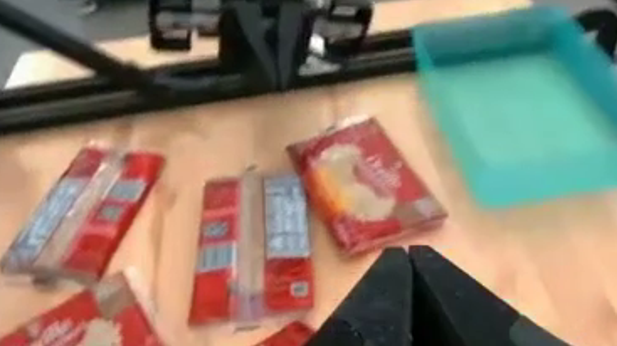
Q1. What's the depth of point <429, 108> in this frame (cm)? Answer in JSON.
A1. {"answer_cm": 62.0}

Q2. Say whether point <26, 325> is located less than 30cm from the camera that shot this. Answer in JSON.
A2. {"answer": false}

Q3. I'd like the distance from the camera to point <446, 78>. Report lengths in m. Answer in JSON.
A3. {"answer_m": 0.655}

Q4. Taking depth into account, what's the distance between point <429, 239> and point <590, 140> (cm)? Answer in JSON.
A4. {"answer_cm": 22.0}

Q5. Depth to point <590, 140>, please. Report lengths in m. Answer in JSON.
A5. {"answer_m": 0.554}

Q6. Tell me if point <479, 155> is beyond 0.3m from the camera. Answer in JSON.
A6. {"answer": true}

